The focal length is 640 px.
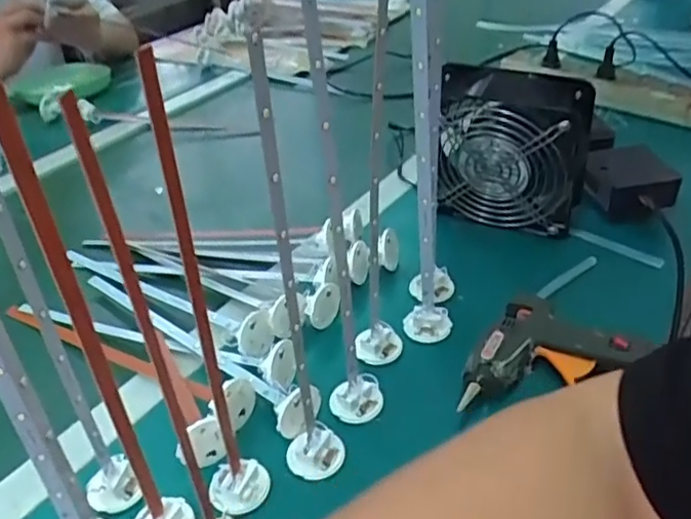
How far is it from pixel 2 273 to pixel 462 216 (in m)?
0.508

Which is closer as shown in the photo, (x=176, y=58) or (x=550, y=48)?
(x=550, y=48)

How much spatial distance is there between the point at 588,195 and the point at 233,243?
0.352 meters

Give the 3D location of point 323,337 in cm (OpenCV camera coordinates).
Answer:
(-1.8, 6.5, 53.5)

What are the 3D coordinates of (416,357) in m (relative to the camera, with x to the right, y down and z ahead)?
(0.057, 0.079, 0.517)

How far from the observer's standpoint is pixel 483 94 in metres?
0.572

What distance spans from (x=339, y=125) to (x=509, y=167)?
44.3 centimetres

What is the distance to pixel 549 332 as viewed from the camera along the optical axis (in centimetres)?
48.9

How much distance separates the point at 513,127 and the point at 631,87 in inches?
13.11

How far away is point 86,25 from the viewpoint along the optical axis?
3.015 ft

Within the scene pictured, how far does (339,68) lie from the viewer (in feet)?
3.282

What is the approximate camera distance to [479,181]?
60.0cm

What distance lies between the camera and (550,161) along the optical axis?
556 millimetres

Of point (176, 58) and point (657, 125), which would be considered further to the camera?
point (176, 58)

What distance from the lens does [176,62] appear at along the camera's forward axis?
103.0 centimetres

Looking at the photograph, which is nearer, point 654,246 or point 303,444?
point 303,444

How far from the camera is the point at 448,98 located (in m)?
0.555

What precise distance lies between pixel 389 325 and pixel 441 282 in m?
0.073

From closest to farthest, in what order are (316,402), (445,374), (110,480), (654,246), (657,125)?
(110,480) → (316,402) → (445,374) → (654,246) → (657,125)

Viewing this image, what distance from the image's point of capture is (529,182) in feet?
1.894

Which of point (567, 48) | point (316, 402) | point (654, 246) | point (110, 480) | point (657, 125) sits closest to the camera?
point (110, 480)

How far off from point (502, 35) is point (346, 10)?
0.255 metres

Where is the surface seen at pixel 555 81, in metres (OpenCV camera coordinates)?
(0.170, -0.144, 0.521)
